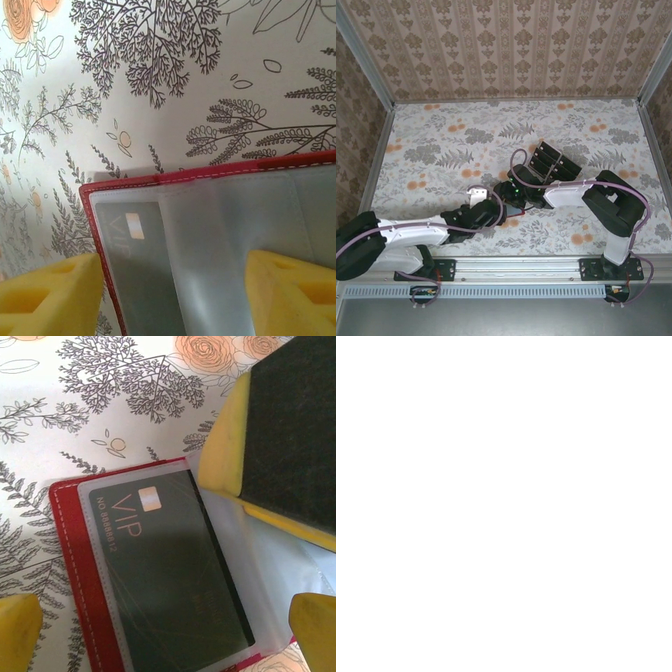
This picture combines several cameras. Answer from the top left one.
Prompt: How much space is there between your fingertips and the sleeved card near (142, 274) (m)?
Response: 0.040 metres

